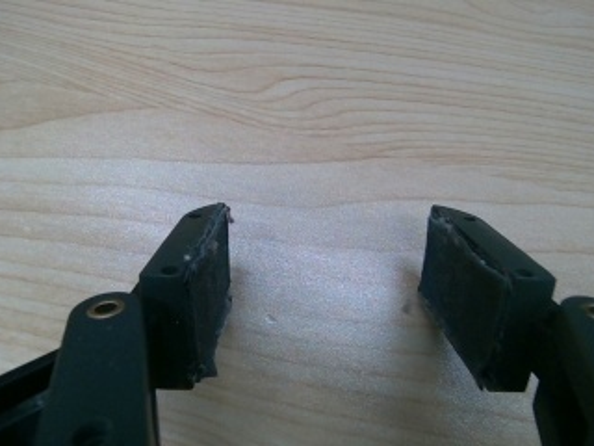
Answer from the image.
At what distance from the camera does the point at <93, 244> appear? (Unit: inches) 4.4 inches
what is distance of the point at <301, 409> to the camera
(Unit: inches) 3.7 inches
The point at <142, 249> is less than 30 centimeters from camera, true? Yes
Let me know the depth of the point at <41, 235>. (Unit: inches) 4.5 inches
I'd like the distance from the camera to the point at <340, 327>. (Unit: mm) 103 millimeters
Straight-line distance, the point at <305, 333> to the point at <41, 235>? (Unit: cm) 8.0 centimeters
